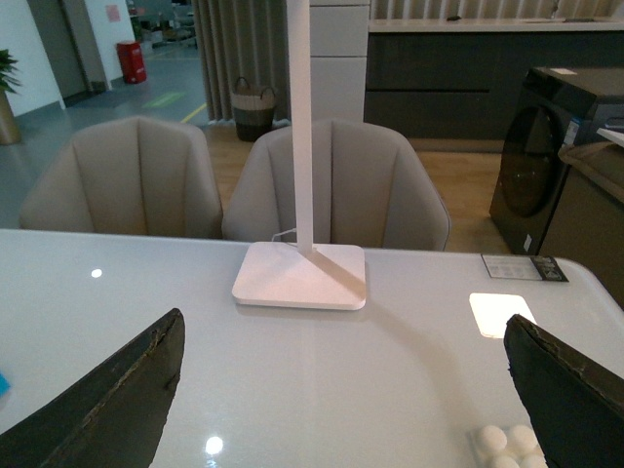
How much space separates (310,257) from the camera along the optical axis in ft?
2.386

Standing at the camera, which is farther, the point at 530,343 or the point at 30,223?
the point at 30,223

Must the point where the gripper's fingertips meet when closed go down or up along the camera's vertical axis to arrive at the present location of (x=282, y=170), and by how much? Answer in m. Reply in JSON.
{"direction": "up", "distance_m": 0.181}

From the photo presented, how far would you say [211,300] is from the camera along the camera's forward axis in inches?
26.07

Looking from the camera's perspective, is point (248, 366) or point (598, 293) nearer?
point (248, 366)

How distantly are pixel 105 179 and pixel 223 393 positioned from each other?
715 millimetres

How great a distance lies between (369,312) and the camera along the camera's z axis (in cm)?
63.5

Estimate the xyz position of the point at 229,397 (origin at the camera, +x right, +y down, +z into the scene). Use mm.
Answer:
(-108, 207, 504)

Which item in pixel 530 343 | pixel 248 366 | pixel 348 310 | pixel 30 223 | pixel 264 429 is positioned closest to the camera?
pixel 530 343

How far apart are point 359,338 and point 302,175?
0.898 feet

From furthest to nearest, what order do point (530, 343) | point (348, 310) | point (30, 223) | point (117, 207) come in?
point (117, 207) > point (30, 223) > point (348, 310) > point (530, 343)

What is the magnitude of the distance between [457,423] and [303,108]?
0.483m

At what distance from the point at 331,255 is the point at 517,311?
12.91 inches

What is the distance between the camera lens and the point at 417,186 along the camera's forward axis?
0.869m

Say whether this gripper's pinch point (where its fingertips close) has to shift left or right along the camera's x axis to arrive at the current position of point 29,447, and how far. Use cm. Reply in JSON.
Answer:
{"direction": "left", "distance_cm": 5.1}

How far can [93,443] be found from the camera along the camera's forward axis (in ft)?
0.212

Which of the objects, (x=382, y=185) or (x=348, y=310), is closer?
(x=348, y=310)

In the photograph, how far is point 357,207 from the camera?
3.118 feet

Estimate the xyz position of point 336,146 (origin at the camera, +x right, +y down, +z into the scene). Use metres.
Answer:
(0.058, -0.218, 0.920)

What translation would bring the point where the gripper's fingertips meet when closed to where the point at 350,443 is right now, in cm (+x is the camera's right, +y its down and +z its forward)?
(3.7, 21.8, 35.4)

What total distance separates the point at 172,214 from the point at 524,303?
817 millimetres

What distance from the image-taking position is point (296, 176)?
2.098 feet

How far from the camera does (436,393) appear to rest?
1.659 ft

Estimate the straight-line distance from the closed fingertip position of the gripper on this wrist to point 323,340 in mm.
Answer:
503

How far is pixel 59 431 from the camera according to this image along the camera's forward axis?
6.1 cm

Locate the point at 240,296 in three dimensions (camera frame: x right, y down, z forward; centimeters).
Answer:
(-11.8, 9.5, 63.7)

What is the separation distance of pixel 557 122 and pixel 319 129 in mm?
1337
